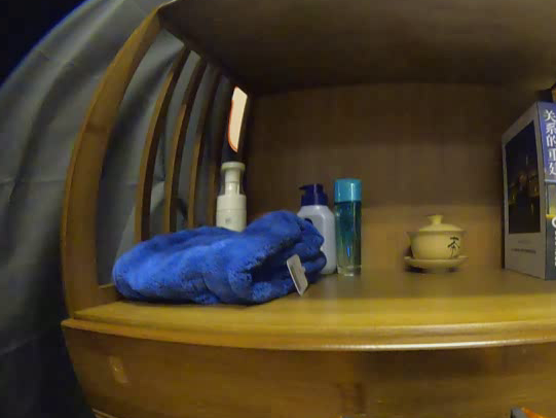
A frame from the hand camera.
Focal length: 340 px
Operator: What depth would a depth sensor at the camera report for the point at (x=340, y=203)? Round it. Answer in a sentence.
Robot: The camera is separated from the point at (x=340, y=203) by 18 in.
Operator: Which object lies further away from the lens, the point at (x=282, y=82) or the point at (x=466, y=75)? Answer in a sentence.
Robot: Between the point at (x=282, y=82) and the point at (x=466, y=75), the more distant from the lens is the point at (x=282, y=82).
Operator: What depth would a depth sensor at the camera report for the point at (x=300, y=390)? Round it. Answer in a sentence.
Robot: The point at (x=300, y=390) has a depth from the camera of 6 in.
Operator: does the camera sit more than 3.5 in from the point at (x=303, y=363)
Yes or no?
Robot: Yes.
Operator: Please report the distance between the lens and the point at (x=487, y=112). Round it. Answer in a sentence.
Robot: Looking through the camera, the point at (x=487, y=112) is about 19 in away.
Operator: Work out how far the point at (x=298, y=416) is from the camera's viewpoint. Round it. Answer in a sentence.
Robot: The depth of the point at (x=298, y=416) is 6 in.
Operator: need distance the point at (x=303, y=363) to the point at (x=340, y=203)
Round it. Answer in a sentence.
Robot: Going straight from the point at (x=303, y=363) to the point at (x=340, y=203) covers 13 in.
